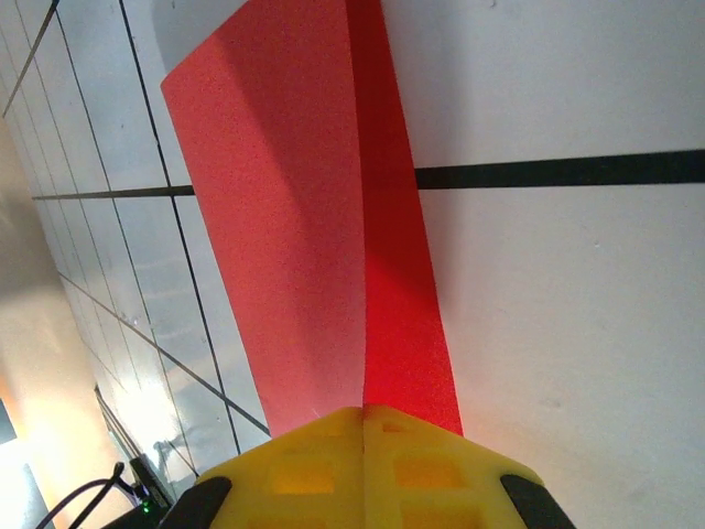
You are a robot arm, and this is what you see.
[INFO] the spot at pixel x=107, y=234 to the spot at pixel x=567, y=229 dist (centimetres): 30.4
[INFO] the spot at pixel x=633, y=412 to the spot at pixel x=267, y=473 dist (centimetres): 5.7
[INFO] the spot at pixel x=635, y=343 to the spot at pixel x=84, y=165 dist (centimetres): 32.3
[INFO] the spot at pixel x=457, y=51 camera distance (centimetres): 6.9
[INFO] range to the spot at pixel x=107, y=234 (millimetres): 294
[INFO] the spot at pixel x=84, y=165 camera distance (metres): 0.286
